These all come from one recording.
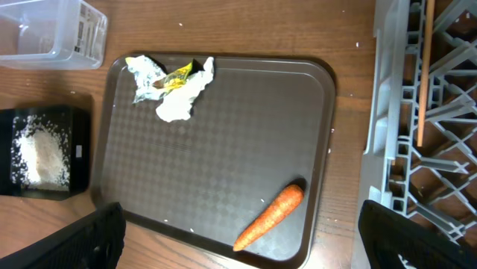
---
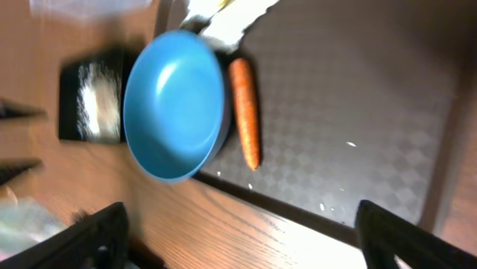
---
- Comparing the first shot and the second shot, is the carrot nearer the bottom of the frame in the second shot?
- No
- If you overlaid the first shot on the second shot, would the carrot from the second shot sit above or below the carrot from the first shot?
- Above
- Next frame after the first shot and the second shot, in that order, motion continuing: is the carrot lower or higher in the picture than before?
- Higher
